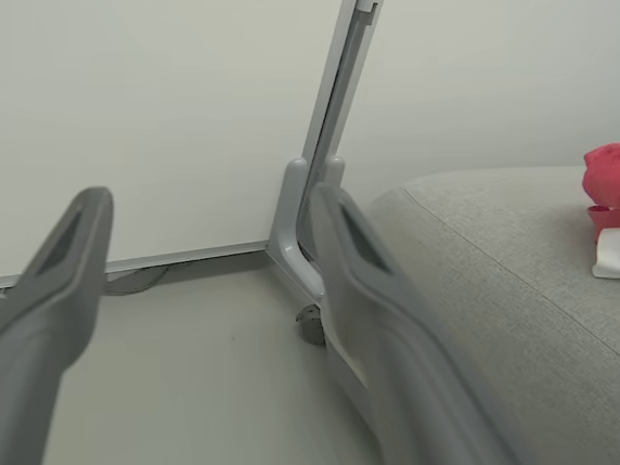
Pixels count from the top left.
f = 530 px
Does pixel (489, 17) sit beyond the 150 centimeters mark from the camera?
no
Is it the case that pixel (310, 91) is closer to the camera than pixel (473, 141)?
yes
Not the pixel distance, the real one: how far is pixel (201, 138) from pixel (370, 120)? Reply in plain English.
Roughly 30.8 centimeters in a straight line.
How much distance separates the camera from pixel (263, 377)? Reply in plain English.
78.2 centimeters from the camera.
